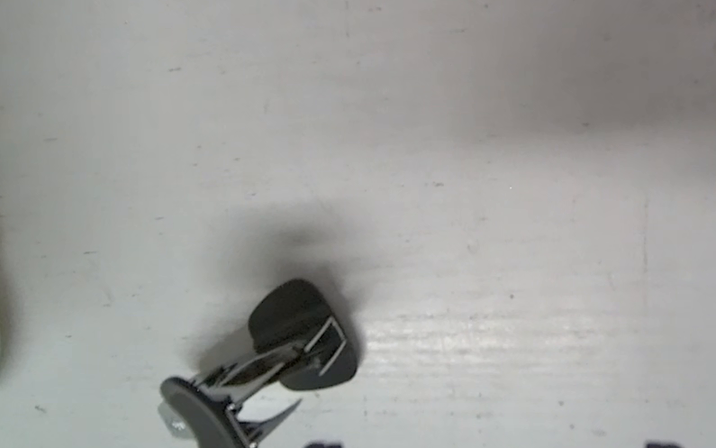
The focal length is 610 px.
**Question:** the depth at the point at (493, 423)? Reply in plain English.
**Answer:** In camera coordinates, the point at (493, 423) has a depth of 0.166m.

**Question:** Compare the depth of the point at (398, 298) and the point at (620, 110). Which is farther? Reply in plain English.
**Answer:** Of the point at (398, 298) and the point at (620, 110), the more remote from the camera is the point at (398, 298).

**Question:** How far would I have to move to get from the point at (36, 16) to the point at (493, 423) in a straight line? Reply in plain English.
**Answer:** A straight line from the point at (36, 16) to the point at (493, 423) would be 0.155m long.

